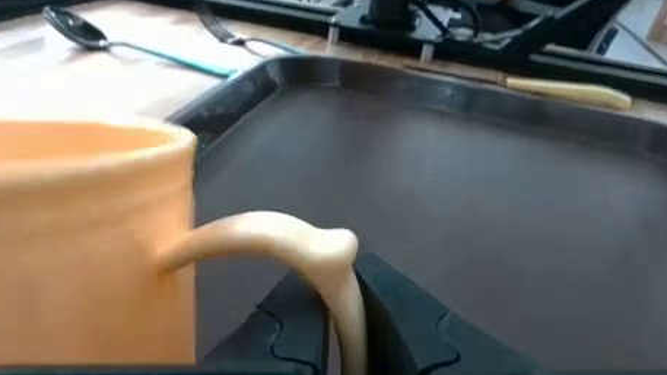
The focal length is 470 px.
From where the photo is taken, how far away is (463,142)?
348 millimetres

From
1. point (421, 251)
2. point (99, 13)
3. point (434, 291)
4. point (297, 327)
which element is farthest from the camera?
point (99, 13)

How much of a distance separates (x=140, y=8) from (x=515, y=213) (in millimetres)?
517

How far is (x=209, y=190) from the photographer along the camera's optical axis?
24.9cm

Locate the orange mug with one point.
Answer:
[13, 260]

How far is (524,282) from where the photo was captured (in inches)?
8.69

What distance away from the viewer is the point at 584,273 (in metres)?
0.23

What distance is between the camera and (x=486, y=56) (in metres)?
0.52

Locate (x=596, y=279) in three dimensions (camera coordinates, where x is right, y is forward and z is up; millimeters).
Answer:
(123, 230, -44)

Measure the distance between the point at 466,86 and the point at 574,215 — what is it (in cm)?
15.8

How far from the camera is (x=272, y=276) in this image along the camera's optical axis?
0.658ft

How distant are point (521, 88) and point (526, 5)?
4.090 ft

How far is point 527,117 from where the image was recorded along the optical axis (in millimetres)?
391

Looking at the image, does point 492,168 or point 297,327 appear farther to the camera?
point 492,168

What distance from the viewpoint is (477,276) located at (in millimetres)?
220

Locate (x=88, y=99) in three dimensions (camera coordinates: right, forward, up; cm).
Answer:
(-17.5, 32.6, 6.3)

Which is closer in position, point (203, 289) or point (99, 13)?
point (203, 289)

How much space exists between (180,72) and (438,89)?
0.22 meters
